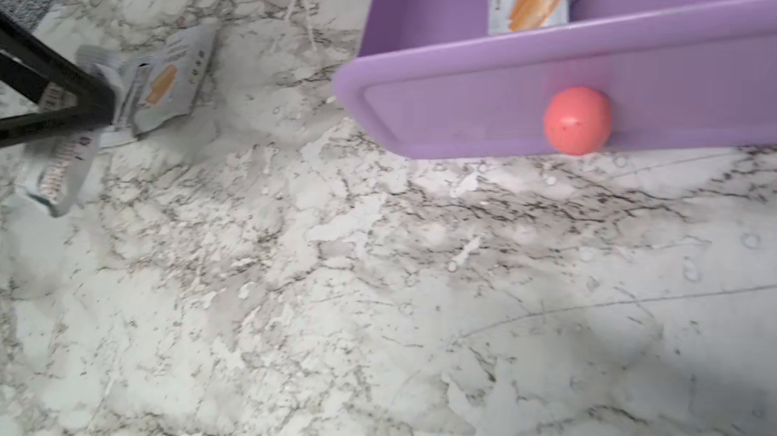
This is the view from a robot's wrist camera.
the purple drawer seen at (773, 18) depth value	13.5 cm
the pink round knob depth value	17.5 cm
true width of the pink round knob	2.3 cm
